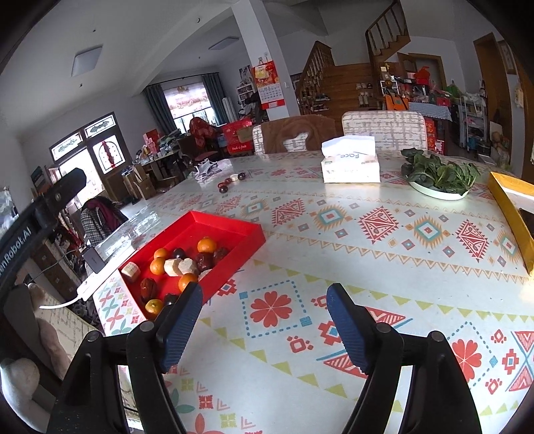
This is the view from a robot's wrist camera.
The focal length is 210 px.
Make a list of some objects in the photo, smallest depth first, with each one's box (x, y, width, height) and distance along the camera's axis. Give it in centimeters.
orange fruit: [145, 299, 19, 17], 24.9 cm
orange fruit: [178, 273, 20, 19], 28.3 cm
dried red date: [196, 253, 17, 19], 31.6 cm
orange fruit: [150, 257, 16, 18], 33.9 cm
orange fruit: [197, 237, 20, 16], 34.5 cm
orange fruit: [154, 248, 16, 11], 37.6 cm
red tray: [118, 211, 147, 103], 37.9 cm
white power strip: [39, 244, 97, 65], 37.9 cm
white tissue box: [321, 153, 59, 30], 41.6 cm
patterned chair: [342, 111, 85, 40], 68.5 cm
patterned chair: [252, 125, 56, 30], 96.3 cm
orange bag: [385, 94, 24, 17], 171.4 cm
red wall calendar: [253, 61, 32, 49], 216.7 cm
brown cardboard box: [132, 164, 16, 17], 372.2 cm
brown cardboard box: [135, 178, 22, 22], 382.2 cm

